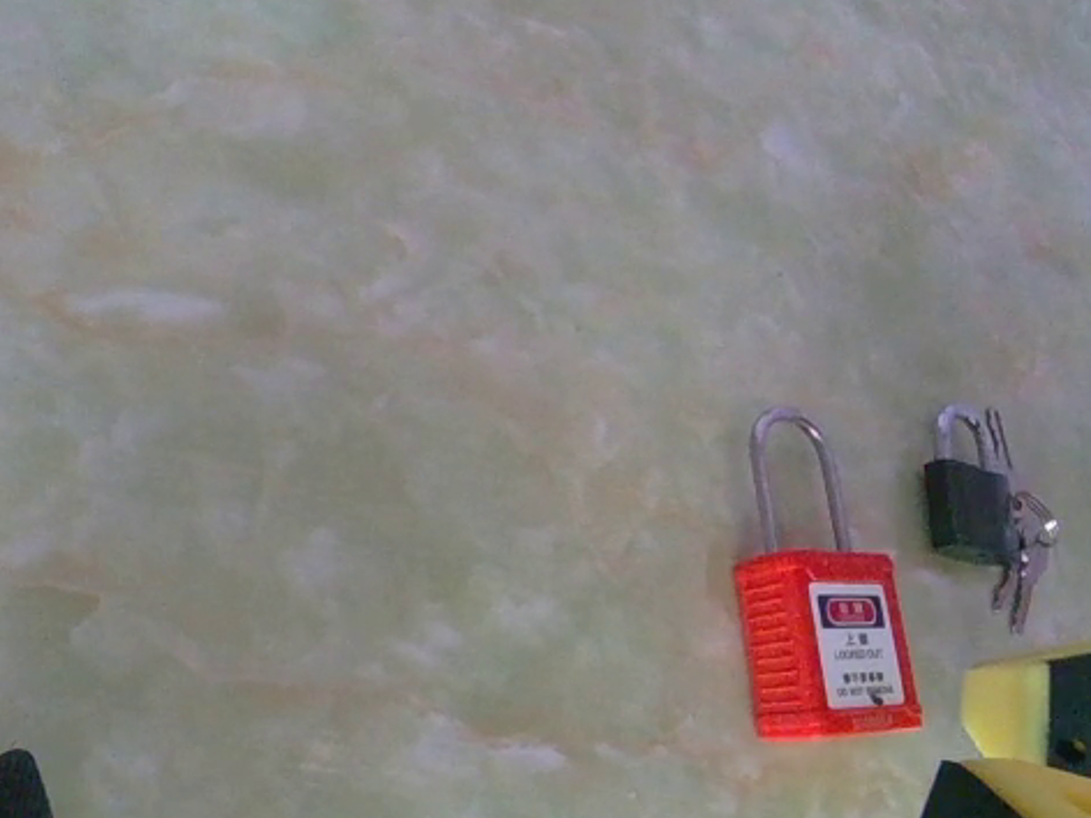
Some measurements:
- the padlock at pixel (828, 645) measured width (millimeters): 42
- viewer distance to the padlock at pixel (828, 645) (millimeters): 219
